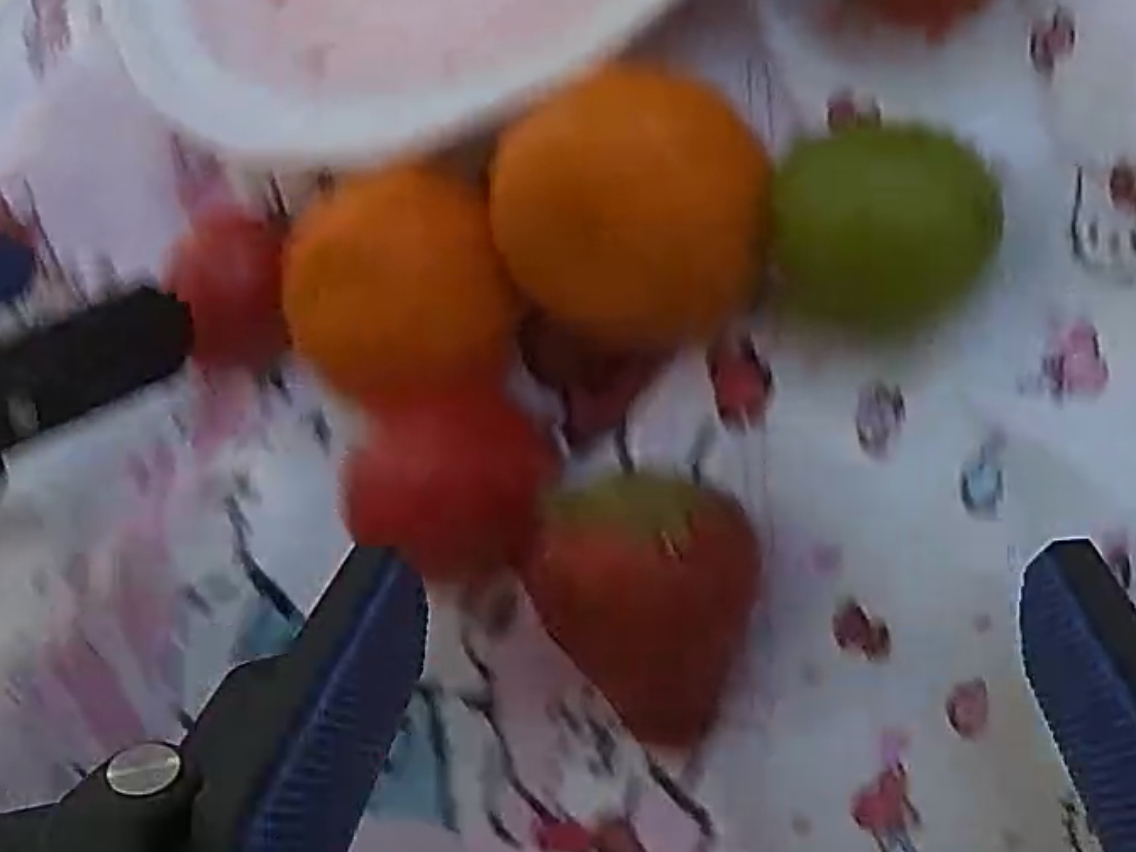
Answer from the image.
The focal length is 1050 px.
### Is the x-value of the green cap near x=644, y=508 larger than that of the green fruit near x=886, y=219 in the image?
no

### If you listed the objects in the order a Hebrew reader scans a line, which comes first, the green fruit near x=886, y=219 or the green cap near x=644, y=508?
the green fruit

### With scissors working up from the picture's bottom, which of the green cap near x=644, y=508 or the green fruit near x=886, y=219 do they reach first?
the green cap

